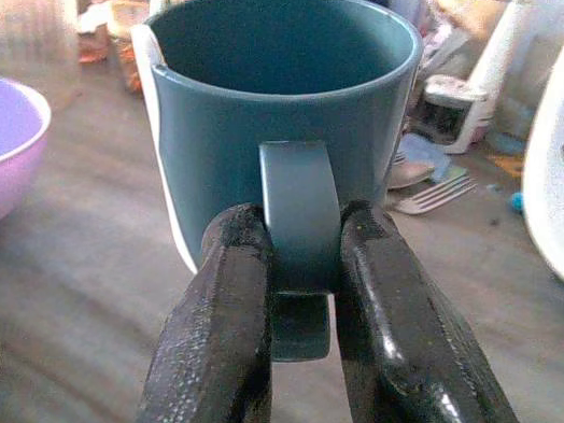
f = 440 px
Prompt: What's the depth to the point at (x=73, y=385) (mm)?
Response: 168 mm

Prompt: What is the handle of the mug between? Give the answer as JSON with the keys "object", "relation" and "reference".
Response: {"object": "mug handle", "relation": "between", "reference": "the two dark gripper fingers"}

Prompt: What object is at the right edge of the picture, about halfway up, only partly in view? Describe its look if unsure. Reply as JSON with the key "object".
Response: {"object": "white rounded object, cut off by the edge of the picture"}

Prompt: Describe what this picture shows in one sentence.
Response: Two dark gripper fingers hold a teal mug by its handle above a grayish surface, with a fork, a purple container and other clutter around it.

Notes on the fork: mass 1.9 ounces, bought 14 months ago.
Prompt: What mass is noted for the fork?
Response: 1.9 ounces

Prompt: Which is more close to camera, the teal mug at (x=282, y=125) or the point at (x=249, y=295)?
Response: the point at (x=249, y=295)

